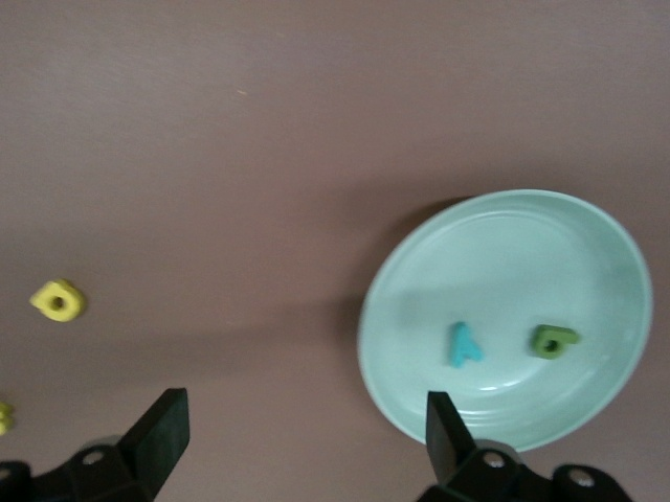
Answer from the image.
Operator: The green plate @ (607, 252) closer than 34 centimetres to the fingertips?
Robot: yes
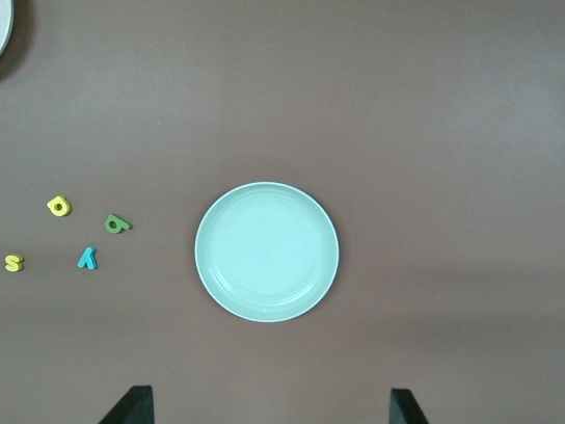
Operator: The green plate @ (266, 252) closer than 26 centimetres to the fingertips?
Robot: no
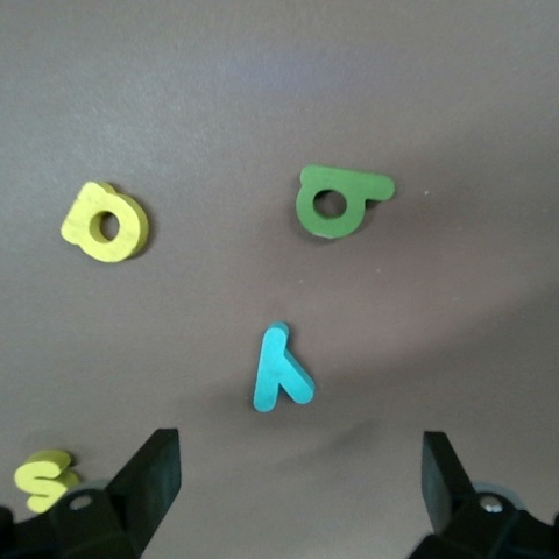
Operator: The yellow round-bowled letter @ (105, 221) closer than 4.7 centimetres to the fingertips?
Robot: no
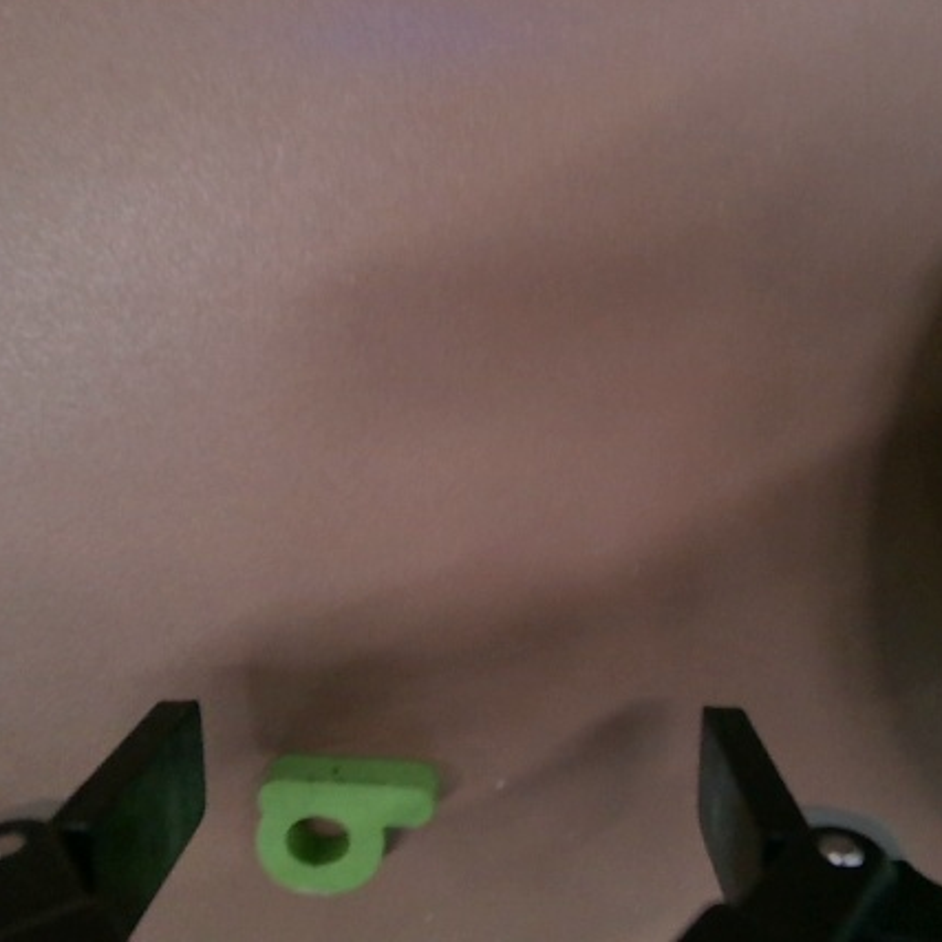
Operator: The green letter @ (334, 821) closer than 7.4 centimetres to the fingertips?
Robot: yes
